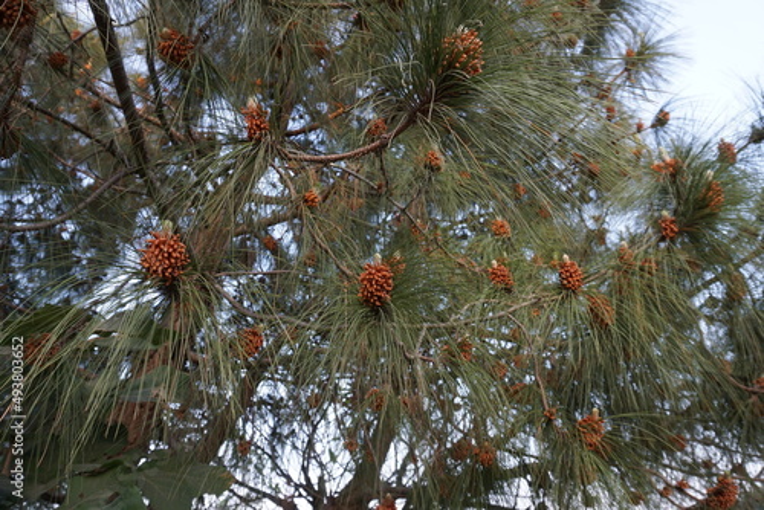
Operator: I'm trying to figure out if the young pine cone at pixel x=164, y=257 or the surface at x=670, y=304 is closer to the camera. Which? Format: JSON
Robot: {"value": "young pine cone at pixel x=164, y=257"}
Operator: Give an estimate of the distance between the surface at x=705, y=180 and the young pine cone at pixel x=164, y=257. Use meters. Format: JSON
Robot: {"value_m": 0.868}
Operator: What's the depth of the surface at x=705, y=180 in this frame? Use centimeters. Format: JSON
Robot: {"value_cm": 167.1}
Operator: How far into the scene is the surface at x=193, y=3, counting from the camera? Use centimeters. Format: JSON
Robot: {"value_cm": 149.1}
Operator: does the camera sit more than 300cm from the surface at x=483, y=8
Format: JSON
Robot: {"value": false}
